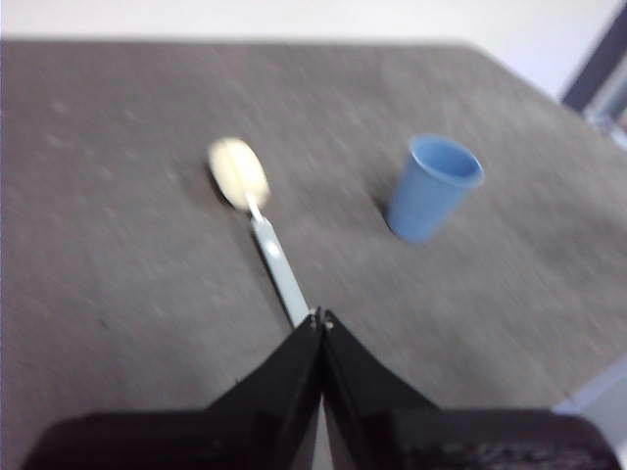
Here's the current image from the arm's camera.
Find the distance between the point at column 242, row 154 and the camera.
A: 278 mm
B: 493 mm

B

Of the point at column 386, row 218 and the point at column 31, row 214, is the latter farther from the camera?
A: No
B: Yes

A

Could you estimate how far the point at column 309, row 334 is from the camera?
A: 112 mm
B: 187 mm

A

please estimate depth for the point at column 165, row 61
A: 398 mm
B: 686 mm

B

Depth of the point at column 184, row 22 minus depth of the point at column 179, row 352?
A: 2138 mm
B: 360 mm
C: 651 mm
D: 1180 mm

B

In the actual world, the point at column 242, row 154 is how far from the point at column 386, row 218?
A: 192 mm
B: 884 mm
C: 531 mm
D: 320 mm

A

